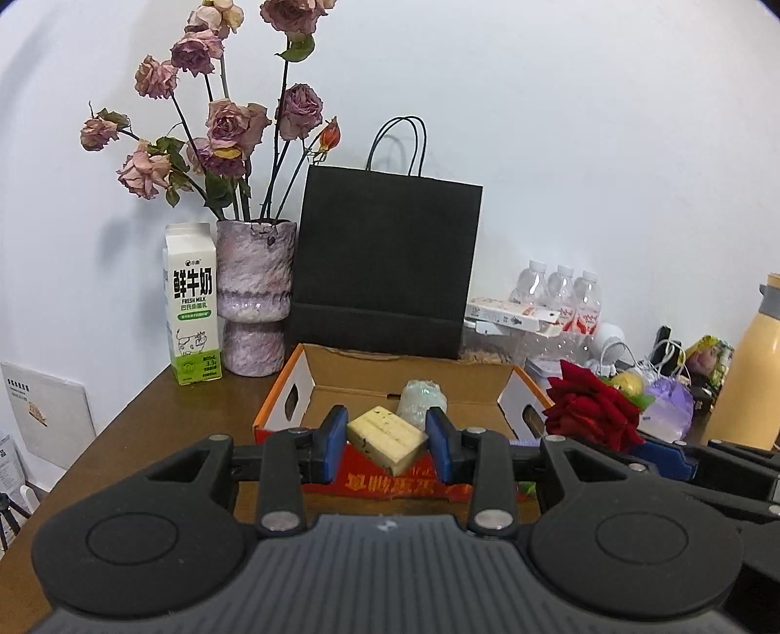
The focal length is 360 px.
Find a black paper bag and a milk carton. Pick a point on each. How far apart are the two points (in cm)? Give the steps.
Black paper bag: pixel (385, 245), depth ≈ 50.8 cm
Milk carton: pixel (188, 254), depth ≈ 44.1 cm
Difference in the image plane ≈ 27.2 cm
Depth difference = 50.8 - 44.1 = 6.7 cm
Total distance = √(difference in the image plane² + depth difference²) = √(27.2² + 6.7²) = 28.0 cm
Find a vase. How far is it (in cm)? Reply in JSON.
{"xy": [256, 254], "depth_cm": 48.1}
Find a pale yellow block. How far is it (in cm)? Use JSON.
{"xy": [380, 434], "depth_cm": 13.0}
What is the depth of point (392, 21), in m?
0.491
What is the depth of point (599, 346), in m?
0.632
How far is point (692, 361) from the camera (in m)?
0.646
